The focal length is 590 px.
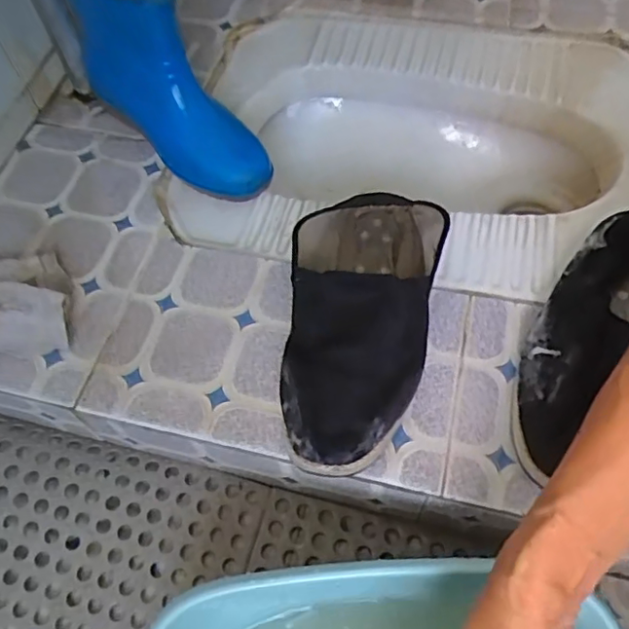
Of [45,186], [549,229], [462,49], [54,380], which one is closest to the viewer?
[54,380]

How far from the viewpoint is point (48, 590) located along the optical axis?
510 millimetres

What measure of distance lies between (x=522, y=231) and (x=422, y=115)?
25.2cm

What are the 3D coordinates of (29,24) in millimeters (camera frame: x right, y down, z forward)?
(-315, -320, 652)

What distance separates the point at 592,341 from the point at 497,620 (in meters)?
0.23

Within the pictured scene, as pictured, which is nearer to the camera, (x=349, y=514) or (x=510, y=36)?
(x=349, y=514)

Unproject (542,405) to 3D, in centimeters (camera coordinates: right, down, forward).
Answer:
(16.7, 6.7, 43.2)

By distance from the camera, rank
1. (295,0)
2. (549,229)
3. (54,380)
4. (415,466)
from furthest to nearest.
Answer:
(295,0)
(549,229)
(54,380)
(415,466)

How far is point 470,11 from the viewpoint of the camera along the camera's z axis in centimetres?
74.4

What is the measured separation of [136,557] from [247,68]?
1.918 ft

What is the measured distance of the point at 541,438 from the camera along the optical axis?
1.386 ft

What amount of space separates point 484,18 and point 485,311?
43.5 cm

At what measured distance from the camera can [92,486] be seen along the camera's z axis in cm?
54.4

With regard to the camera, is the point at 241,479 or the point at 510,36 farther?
the point at 510,36

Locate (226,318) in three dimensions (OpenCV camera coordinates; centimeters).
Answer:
(-7.9, 0.4, 53.2)

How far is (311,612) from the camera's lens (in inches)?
16.82

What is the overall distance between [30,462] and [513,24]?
2.373ft

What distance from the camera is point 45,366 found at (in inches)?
20.39

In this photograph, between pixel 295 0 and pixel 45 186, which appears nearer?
pixel 45 186

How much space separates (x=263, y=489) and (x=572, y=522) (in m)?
0.31

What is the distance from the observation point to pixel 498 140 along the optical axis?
0.72 m

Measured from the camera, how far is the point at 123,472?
554 millimetres

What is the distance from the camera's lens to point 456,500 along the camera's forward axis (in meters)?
0.43
